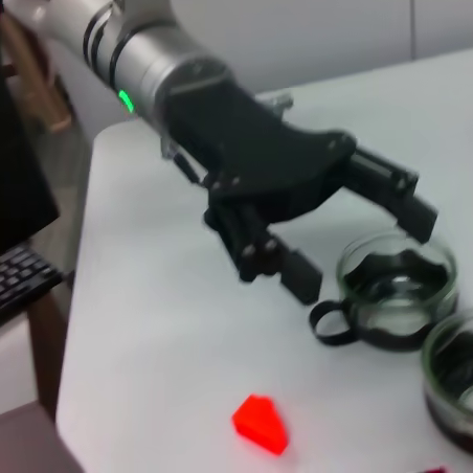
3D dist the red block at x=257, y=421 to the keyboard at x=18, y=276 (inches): 22
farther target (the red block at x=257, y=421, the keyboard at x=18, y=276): keyboard
